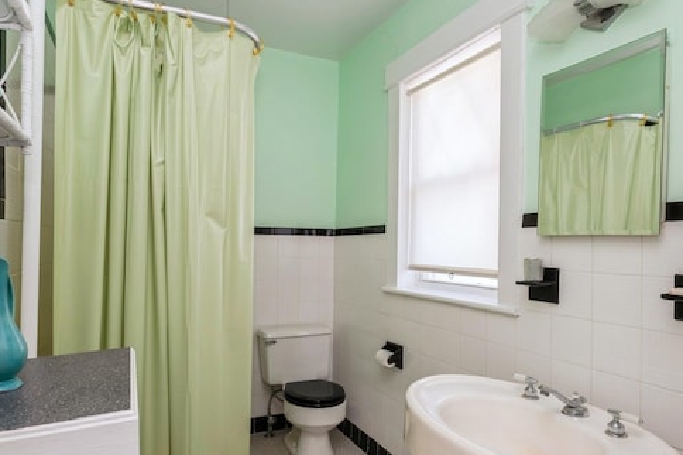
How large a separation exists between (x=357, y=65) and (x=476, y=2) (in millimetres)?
962

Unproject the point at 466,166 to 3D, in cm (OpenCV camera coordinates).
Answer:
(56, -27, 181)

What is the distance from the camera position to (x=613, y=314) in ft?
3.84

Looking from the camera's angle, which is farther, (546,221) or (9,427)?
(546,221)

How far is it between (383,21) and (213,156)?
4.41ft

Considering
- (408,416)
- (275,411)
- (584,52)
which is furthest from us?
(275,411)

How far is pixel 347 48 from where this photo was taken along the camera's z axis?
258cm

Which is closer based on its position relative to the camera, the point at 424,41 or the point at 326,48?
the point at 424,41

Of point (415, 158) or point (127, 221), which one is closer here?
point (127, 221)

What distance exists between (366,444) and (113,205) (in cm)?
184

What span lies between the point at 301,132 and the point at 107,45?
134cm

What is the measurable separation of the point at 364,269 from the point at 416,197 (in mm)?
543

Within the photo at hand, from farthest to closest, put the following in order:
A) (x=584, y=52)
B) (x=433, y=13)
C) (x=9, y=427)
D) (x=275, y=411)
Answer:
(x=275, y=411) → (x=433, y=13) → (x=584, y=52) → (x=9, y=427)

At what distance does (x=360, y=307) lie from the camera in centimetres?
237

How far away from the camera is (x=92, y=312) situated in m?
1.32

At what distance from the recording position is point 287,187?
102 inches

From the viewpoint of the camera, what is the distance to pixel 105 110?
138 centimetres

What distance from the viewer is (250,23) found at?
2286 millimetres

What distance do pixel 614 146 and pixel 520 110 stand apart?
0.38 meters

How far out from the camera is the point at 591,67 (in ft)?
4.12

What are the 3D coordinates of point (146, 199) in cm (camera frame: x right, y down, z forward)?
(-70, -10, 141)

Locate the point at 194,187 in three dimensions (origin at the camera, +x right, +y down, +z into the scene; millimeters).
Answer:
(-547, -146, 1468)

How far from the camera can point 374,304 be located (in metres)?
2.24
